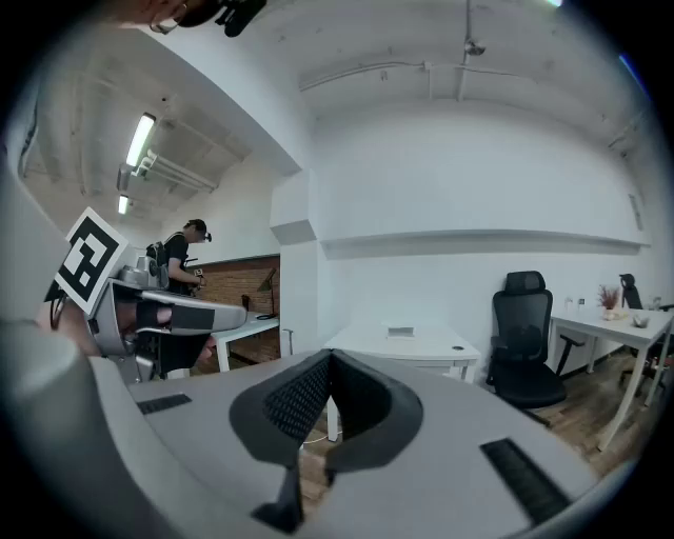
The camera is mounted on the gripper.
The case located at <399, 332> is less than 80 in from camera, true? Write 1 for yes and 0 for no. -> 1
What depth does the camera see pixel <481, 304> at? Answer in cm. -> around 99.0 cm
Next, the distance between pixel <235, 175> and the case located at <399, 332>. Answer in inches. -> around 113.2 in
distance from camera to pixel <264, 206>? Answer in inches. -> around 65.3 in
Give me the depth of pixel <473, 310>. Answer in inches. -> around 39.8 in
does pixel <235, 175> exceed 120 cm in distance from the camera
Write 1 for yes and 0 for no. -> 1
